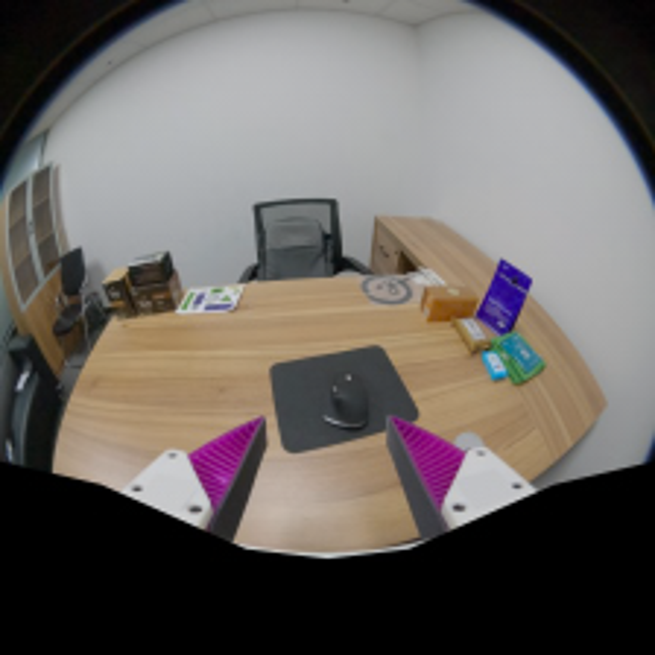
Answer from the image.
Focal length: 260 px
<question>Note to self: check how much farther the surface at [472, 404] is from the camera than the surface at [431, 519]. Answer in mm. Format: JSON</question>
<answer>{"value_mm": 387}</answer>
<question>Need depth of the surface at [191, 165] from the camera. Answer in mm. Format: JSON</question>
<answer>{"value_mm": 1330}</answer>
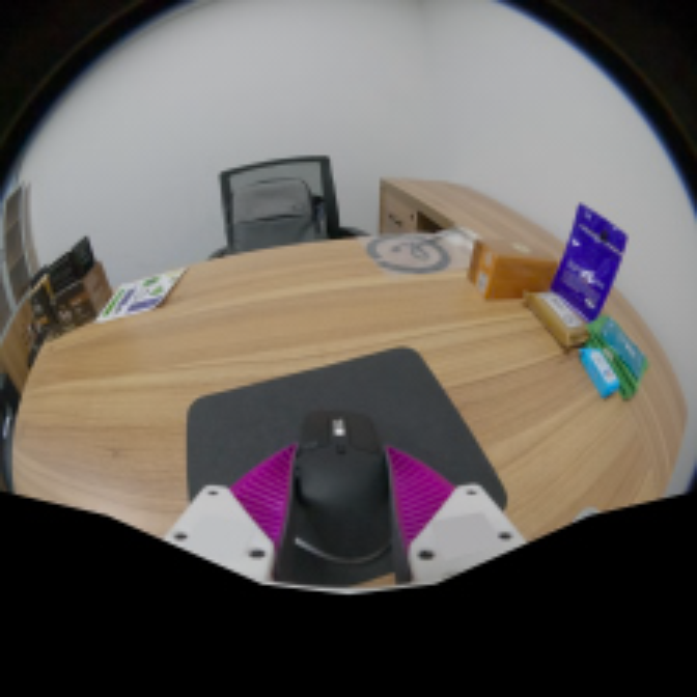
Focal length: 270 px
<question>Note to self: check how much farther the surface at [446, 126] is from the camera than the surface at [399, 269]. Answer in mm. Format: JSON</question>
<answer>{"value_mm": 685}</answer>
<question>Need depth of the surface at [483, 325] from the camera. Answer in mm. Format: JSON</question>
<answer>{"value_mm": 338}</answer>
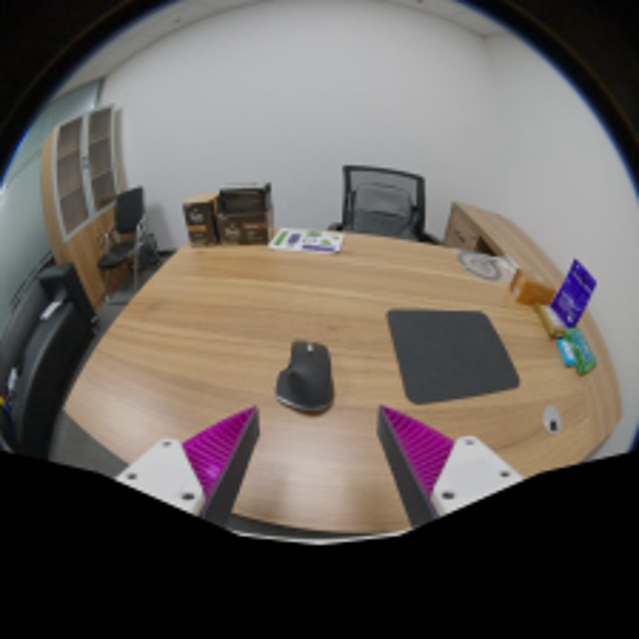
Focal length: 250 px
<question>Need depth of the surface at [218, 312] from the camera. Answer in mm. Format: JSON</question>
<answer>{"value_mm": 471}</answer>
